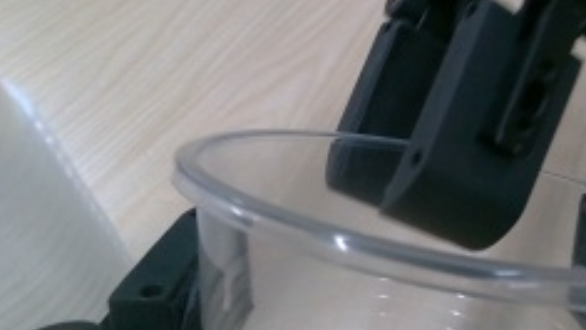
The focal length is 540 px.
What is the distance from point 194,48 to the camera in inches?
13.95

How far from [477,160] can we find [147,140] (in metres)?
0.23

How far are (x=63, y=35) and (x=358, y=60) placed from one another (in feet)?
0.69

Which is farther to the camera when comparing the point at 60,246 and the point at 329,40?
the point at 329,40

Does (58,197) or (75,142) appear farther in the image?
(75,142)

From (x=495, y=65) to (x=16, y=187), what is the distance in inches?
4.46

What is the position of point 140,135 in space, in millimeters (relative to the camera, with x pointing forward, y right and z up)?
(295, -79, 15)

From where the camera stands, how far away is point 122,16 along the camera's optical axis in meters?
0.41

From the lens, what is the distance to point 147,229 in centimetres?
24.2

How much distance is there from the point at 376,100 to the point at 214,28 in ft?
0.88

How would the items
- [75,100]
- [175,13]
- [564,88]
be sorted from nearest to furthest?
[564,88]
[75,100]
[175,13]

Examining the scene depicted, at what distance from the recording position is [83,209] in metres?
0.16

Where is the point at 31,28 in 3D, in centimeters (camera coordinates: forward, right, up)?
(41.2, -18.4, 9.6)

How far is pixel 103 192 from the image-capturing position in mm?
266

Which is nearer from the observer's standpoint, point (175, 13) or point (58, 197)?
point (58, 197)

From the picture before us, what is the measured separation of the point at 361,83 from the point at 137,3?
1.082 ft

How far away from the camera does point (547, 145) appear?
0.306ft

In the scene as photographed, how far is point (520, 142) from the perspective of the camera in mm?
90

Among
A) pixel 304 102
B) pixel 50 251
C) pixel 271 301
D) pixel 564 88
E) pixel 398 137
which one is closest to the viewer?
pixel 271 301

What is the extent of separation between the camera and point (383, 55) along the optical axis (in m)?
0.12

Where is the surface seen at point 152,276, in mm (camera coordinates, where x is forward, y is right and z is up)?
(72, -18, -15)

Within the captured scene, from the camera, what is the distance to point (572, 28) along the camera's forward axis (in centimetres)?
8.8

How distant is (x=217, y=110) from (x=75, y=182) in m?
0.14
